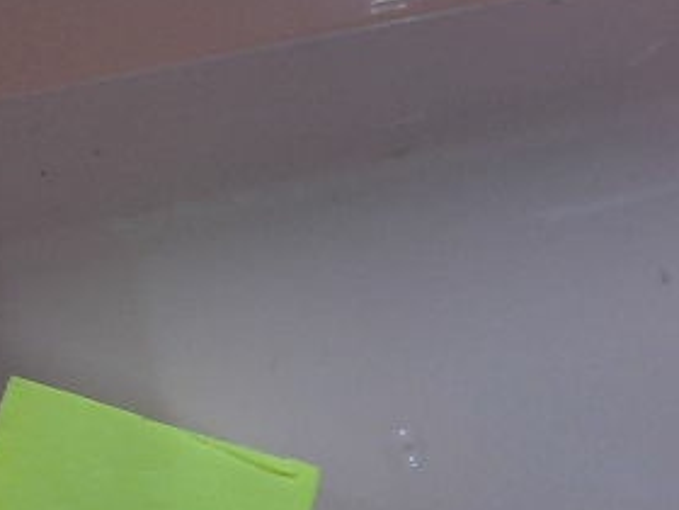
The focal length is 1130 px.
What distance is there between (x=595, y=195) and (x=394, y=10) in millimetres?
73

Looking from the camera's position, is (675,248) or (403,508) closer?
(403,508)

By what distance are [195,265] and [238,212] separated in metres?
0.02

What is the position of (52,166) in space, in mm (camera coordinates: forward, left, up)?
(282, 73, 22)

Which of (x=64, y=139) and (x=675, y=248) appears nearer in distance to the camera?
(x=64, y=139)

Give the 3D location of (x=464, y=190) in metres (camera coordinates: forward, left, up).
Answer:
(0.303, -0.033, 0.017)

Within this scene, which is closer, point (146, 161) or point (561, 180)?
point (146, 161)

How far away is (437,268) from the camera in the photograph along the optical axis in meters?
0.30

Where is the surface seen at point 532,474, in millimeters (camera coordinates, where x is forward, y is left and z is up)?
(288, -49, -56)

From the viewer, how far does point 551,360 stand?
0.30 metres

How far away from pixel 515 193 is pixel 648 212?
3.7 cm

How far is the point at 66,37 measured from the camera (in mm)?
265

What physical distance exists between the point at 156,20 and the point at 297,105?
0.05 meters

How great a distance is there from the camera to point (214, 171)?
29.0 cm

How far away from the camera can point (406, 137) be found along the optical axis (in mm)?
303

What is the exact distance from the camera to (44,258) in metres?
0.28

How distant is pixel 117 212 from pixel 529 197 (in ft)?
0.36

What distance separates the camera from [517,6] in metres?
0.32

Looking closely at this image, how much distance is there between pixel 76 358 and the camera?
27.2 centimetres

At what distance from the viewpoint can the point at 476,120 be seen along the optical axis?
308mm

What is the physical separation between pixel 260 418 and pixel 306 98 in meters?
0.09
